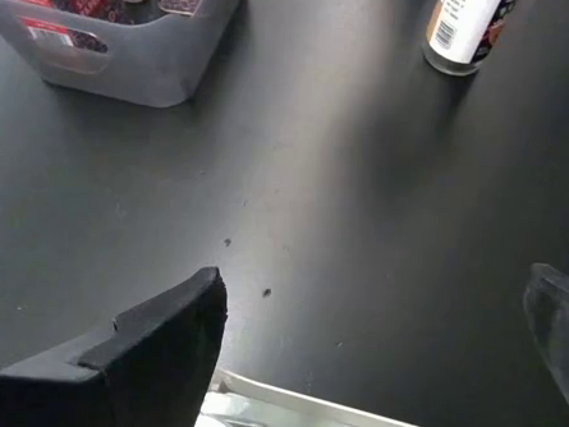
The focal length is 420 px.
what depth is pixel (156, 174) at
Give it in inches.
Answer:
Approximately 12.4 inches
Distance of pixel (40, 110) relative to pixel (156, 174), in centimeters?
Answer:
Approximately 10.9 centimeters
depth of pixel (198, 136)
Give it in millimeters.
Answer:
Approximately 331 millimeters
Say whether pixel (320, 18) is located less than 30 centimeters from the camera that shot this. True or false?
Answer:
False
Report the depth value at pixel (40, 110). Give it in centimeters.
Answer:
Approximately 34.1 centimeters
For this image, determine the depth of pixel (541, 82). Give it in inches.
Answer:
Approximately 14.2 inches
